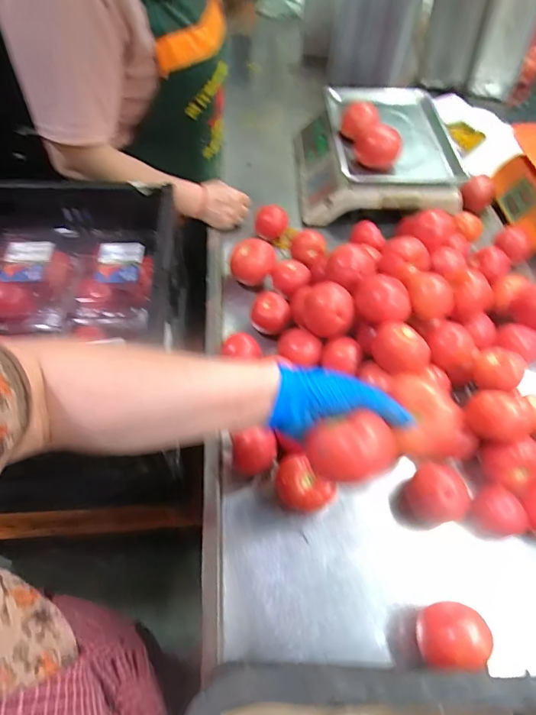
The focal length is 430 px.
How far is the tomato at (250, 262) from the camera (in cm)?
77.2
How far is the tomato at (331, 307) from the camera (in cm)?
67.5
